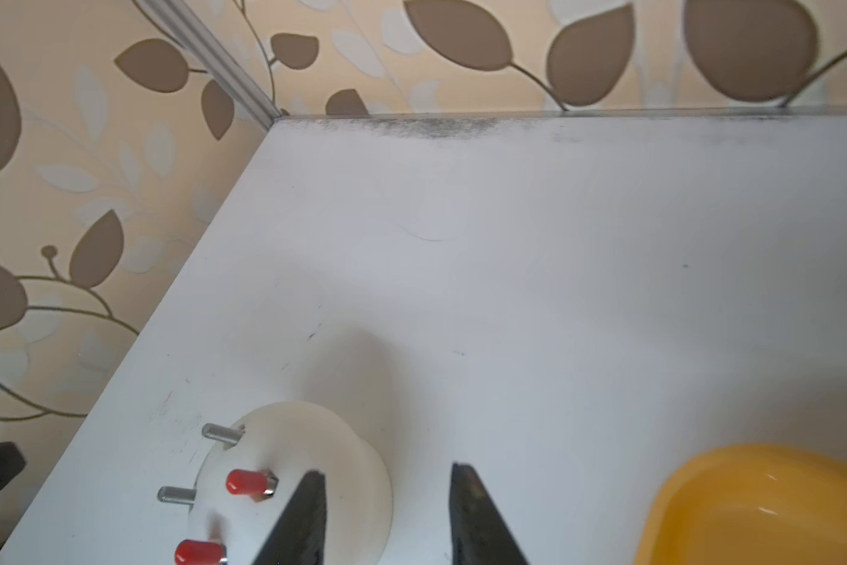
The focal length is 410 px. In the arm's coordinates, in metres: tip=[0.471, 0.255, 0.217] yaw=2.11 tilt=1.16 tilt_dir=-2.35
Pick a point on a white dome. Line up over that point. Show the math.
White dome: at (355, 506)
Going straight down, the gripper lands at: (553, 549)
Error right in the image: about -0.103 m
Error up in the image: about 0.019 m
Image right, in the arm's axes = (cos(yaw), sin(yaw)) = (cos(2.11), sin(2.11)) = (-0.513, 0.858)
Image up, in the arm's axes = (-sin(yaw), cos(yaw)) = (-0.858, -0.513)
Move = error right * image right + error up * image up = -0.103 * (-0.513, 0.858) + 0.019 * (-0.858, -0.513) = (0.037, -0.098) m
Target = tip + move = (0.471, 0.255) + (0.037, -0.098) = (0.508, 0.157) m
Length of the move = sqrt(0.037^2 + (-0.098)^2) = 0.105 m
Lined up before moving (within 0.02 m)? 0.105 >= 0.02, so no
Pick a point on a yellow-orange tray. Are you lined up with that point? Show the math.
Yellow-orange tray: at (732, 510)
Going straight down, the gripper lands at: (553, 549)
Error right in the image: about 0.092 m
Error up in the image: about 0.014 m
Image right, in the arm's axes = (cos(yaw), sin(yaw)) = (cos(2.11), sin(2.11)) = (-0.513, 0.858)
Image up, in the arm's axes = (-sin(yaw), cos(yaw)) = (-0.858, -0.513)
Move = error right * image right + error up * image up = 0.092 * (-0.513, 0.858) + 0.014 * (-0.858, -0.513) = (-0.059, 0.072) m
Target = tip + move = (0.471, 0.255) + (-0.059, 0.072) = (0.412, 0.327) m
Length of the move = sqrt((-0.059)^2 + 0.072^2) = 0.093 m
Lined up (within 0.02 m)? 0.093 >= 0.02, so no
